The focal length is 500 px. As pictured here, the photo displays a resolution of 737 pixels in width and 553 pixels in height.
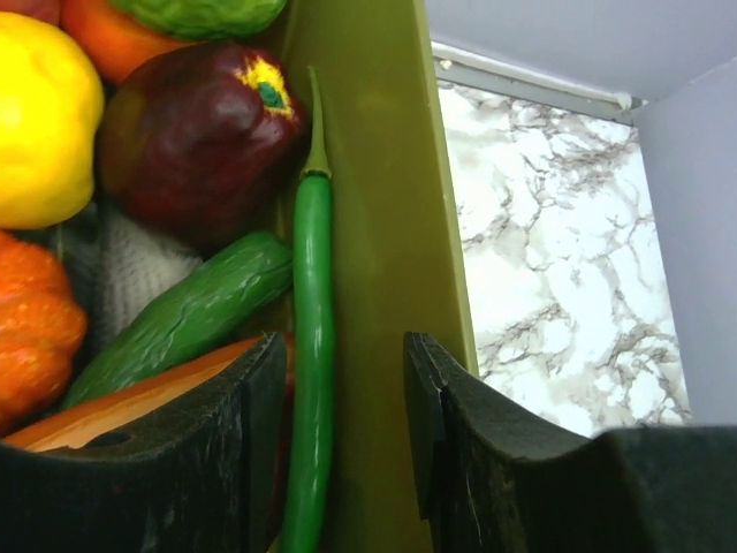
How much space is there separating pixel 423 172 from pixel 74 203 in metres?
0.126

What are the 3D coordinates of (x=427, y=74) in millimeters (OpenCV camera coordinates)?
(17, -59, 146)

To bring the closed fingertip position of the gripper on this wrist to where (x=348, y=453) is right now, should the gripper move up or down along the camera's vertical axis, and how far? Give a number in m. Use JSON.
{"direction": "down", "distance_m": 0.045}

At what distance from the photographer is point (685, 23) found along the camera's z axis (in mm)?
421

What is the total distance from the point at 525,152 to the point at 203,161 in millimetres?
327

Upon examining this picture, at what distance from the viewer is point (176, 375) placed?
16.8 cm

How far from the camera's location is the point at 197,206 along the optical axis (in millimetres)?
182

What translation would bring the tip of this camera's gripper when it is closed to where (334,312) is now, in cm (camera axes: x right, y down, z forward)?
(-0.6, -0.6, 3.3)

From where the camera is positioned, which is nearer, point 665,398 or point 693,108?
point 665,398

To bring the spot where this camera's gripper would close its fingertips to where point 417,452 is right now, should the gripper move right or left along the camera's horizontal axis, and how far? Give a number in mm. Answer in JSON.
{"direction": "right", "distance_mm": 18}

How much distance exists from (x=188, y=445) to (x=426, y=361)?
2.35 inches

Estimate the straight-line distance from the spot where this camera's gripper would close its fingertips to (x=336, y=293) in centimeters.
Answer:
3.8

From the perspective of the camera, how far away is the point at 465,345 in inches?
5.28

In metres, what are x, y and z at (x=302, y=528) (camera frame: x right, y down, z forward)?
(-0.023, 0.086, 0.168)

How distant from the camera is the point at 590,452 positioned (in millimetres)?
39

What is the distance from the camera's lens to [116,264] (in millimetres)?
204

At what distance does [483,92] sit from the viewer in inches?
16.30

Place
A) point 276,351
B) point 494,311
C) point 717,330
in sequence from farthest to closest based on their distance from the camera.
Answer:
point 717,330
point 494,311
point 276,351

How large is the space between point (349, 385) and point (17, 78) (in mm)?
147

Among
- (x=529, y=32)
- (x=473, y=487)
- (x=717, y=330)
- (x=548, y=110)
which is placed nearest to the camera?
(x=473, y=487)

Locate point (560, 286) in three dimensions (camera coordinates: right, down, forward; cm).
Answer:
(16.1, 0.8, 41.8)

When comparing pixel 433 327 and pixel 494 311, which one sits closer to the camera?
pixel 433 327

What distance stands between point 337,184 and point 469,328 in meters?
0.078

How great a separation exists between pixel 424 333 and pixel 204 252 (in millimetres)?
110

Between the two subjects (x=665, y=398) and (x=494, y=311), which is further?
(x=665, y=398)

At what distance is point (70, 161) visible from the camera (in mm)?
168

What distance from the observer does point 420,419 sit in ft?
0.364
